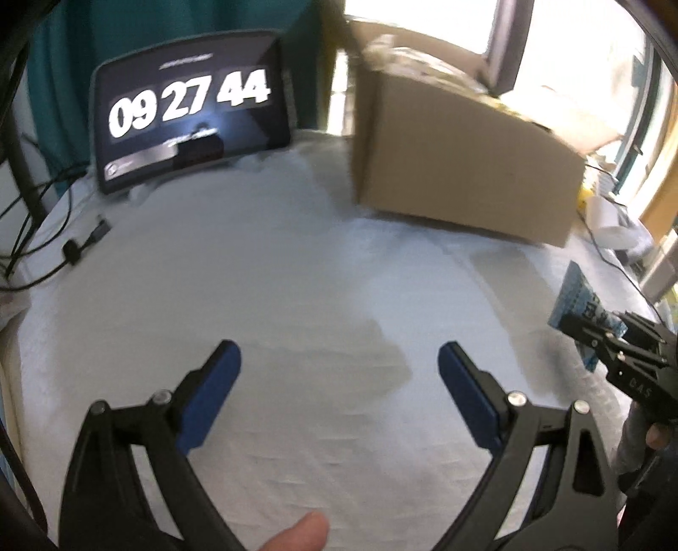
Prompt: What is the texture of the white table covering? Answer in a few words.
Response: Slightly wrinkled cloth-like surface

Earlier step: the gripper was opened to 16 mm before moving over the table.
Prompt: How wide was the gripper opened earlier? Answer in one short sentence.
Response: The gripper was opened to 16 mm.

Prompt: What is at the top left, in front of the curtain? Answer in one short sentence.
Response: It is a dark screen showing a digital clock.

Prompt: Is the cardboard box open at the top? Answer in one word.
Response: Yes

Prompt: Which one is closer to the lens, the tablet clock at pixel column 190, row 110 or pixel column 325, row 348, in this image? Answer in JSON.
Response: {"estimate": "pixel column 325, row 348"}

